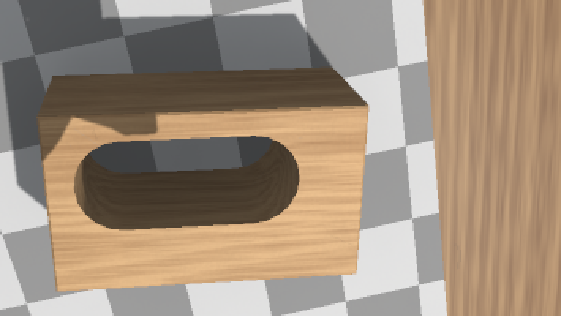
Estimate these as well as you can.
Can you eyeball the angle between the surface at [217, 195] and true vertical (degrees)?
0°
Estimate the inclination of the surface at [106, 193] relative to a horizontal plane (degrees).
90°
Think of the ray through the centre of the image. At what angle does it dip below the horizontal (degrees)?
67°
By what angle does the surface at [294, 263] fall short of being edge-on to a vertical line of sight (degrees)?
90°
